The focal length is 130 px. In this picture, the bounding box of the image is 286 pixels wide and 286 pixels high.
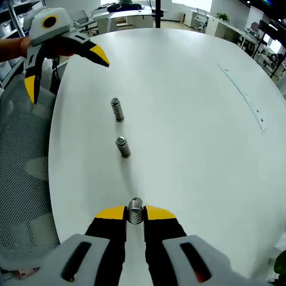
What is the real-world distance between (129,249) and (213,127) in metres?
0.292

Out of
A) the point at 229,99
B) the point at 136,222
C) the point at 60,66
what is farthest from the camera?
the point at 60,66

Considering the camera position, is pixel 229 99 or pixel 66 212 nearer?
pixel 66 212

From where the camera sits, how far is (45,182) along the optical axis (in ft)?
0.690

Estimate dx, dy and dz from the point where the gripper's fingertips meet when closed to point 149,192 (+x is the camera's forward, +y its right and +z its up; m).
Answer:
(0.074, 0.013, -0.015)

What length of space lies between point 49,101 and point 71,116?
0.112 metres

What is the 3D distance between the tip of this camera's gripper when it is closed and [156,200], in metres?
0.078

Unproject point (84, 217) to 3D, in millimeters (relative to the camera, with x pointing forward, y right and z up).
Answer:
(176, -102, -132)

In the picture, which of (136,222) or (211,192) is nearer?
(136,222)

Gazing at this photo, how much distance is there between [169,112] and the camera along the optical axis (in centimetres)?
25.8

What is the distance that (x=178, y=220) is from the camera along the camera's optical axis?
0.178 meters

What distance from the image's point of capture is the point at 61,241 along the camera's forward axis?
150 mm

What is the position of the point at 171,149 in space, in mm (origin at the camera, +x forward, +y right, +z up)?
(226, 53, -12)

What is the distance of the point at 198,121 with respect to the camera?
251 mm

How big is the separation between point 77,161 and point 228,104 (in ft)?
1.290

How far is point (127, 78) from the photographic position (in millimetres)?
303

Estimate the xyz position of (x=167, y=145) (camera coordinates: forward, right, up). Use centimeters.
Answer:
(23.0, 4.6, -0.4)

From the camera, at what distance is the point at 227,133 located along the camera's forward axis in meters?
0.241

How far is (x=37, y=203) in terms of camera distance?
0.167 meters

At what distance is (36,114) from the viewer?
23.1 cm

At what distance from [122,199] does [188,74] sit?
362mm

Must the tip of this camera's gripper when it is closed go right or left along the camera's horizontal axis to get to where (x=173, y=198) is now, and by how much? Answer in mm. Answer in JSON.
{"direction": "right", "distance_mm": 54}

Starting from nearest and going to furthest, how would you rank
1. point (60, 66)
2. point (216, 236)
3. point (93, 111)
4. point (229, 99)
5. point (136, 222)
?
point (136, 222)
point (216, 236)
point (93, 111)
point (229, 99)
point (60, 66)

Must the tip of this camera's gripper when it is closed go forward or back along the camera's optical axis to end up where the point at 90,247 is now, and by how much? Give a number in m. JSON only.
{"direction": "back", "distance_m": 0.081}

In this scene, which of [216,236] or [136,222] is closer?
[136,222]

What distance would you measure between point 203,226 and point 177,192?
88 millimetres

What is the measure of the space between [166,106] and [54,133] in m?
0.263
